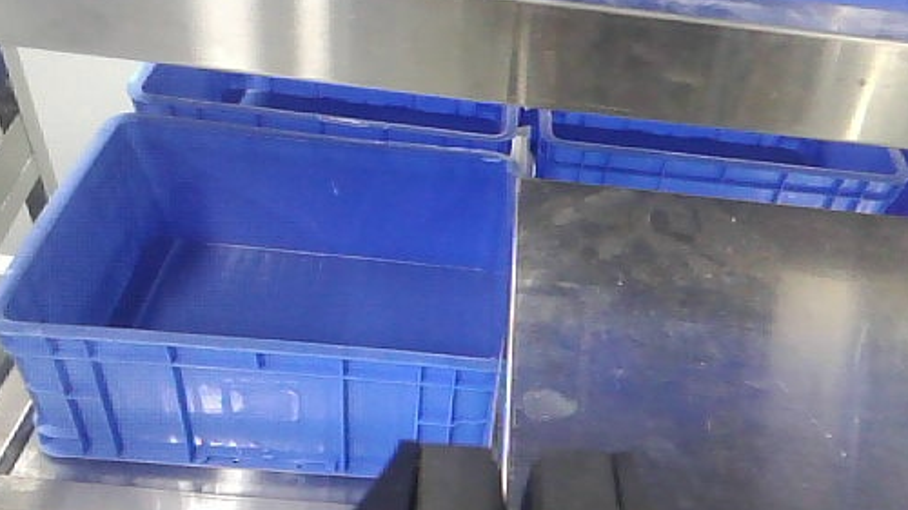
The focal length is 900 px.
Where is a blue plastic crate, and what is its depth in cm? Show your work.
Location: (582, 147)
Opposite edges: (537, 142), (905, 183)
Size in the image = sqrt((905 - 537)^2 + (183 - 142)^2) = 370 px
Real size ≈ 41.0 cm
Distance from the camera = focal length * real size / size in the image = 900 * 41.0 / 370 = 99.7 cm
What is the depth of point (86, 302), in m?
0.873
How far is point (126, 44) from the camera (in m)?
0.463
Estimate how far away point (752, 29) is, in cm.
45.1
